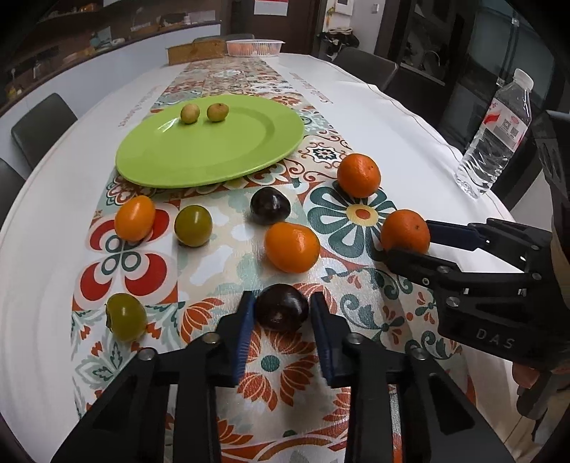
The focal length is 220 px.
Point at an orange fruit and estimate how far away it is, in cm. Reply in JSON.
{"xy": [291, 245], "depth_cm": 12.3}
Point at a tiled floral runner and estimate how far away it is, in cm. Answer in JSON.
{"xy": [281, 414], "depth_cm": 9.1}
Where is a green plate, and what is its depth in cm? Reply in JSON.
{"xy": [163, 153], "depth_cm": 19.9}
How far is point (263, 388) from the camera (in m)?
0.099
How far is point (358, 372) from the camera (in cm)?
6.1
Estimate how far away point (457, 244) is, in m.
0.132
